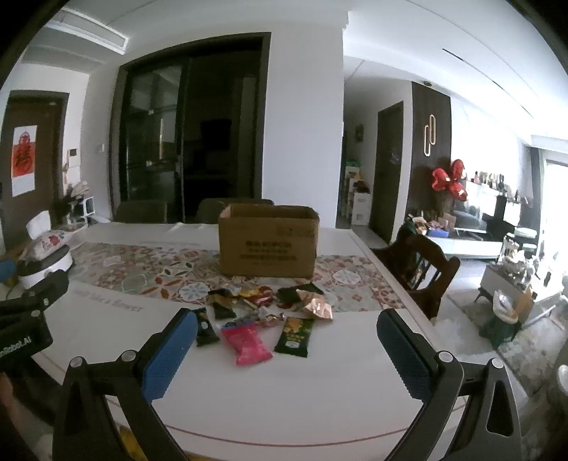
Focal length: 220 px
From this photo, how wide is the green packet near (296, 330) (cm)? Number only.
4
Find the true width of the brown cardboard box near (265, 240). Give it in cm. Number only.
23
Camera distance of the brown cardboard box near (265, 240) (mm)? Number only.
492
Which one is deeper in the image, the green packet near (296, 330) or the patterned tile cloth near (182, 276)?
patterned tile cloth
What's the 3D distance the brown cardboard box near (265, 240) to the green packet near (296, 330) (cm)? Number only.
22
